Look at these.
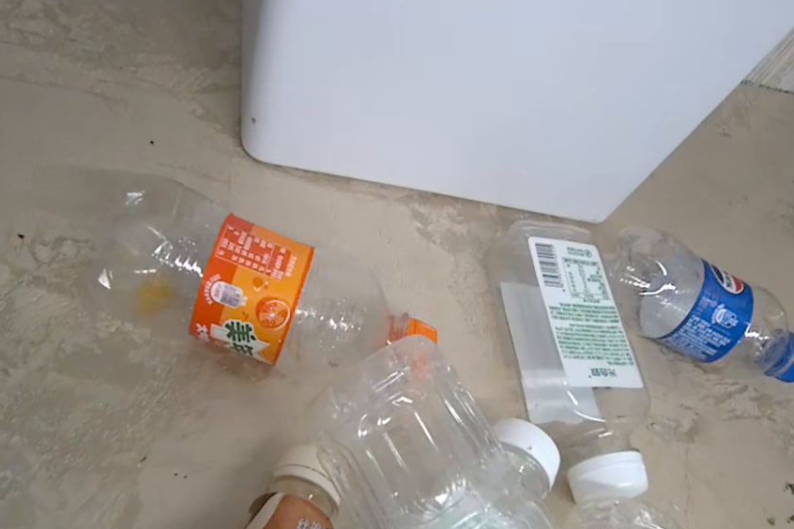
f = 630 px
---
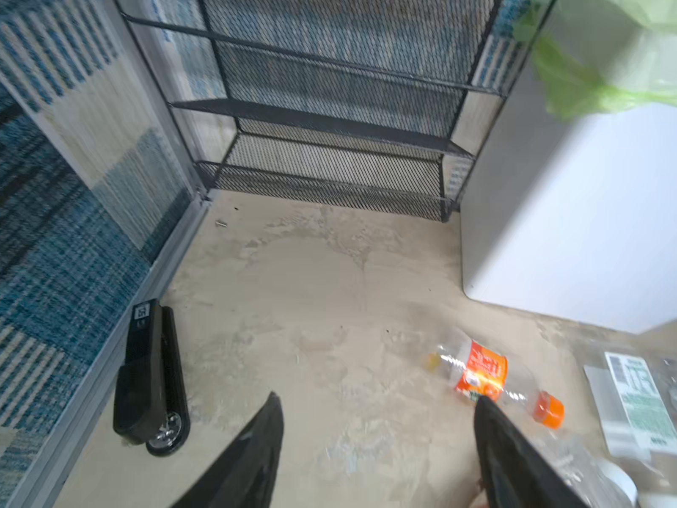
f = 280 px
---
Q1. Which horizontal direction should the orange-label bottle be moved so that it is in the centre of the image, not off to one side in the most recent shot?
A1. left

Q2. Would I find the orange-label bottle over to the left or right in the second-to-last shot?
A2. left

